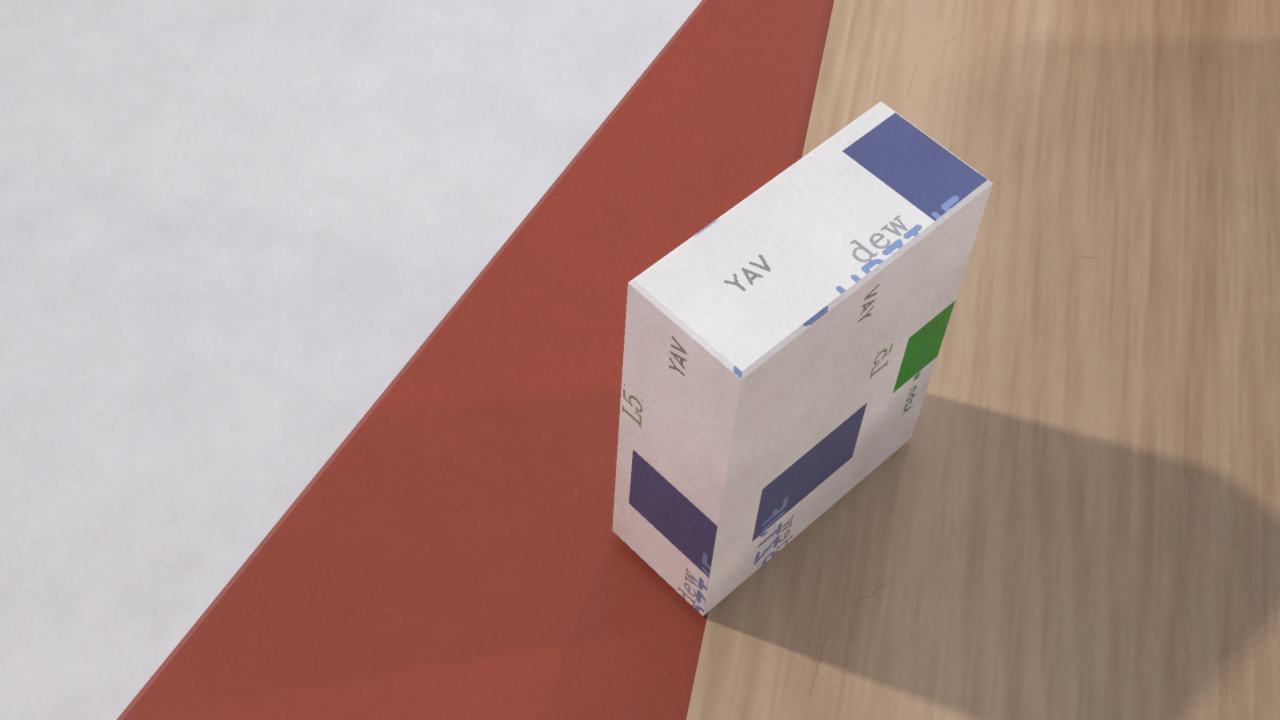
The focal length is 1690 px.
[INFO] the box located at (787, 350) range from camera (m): 0.280
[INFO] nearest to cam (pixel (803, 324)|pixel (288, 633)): pixel (803, 324)
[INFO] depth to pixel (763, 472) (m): 0.311
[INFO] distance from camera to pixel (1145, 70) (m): 0.440
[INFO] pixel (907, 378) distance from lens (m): 0.339
